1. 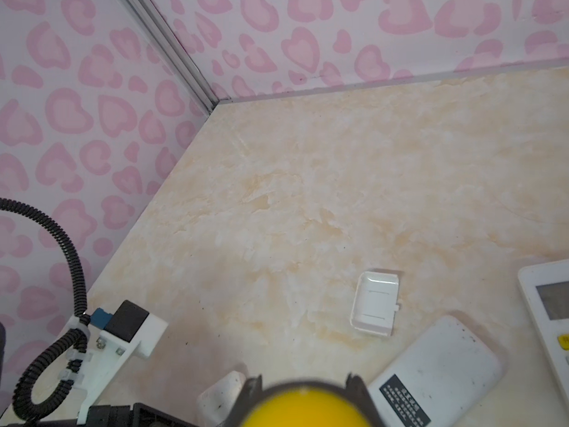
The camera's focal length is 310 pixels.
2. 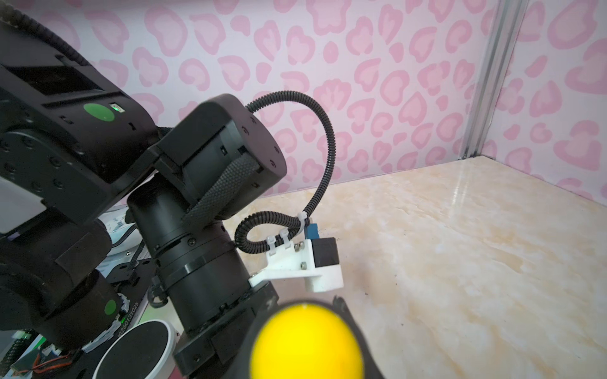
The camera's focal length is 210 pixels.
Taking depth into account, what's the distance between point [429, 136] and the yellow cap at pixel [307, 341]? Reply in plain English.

The estimated distance from the yellow cap at pixel [307, 341] to point [429, 136] is 0.631 m.

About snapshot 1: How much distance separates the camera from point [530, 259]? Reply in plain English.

Point [530, 259] lies at roughly 0.254 m from the camera.

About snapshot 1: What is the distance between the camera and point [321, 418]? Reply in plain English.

The range from the camera to point [321, 418] is 0.072 m.

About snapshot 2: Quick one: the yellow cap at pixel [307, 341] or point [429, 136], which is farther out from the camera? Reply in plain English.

Depth comparison of point [429, 136] and the yellow cap at pixel [307, 341]: the farther is point [429, 136].

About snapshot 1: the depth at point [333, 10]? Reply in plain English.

From where the picture was taken, point [333, 10] is about 0.460 m away.

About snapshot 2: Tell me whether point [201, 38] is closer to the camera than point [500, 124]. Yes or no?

Yes

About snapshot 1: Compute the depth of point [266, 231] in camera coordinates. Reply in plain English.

Measured from the camera, point [266, 231] is 0.417 m away.

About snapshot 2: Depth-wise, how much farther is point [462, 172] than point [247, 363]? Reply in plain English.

Relative to the camera, point [462, 172] is deeper than point [247, 363] by 0.406 m.

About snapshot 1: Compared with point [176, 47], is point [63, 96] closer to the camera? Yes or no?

Yes

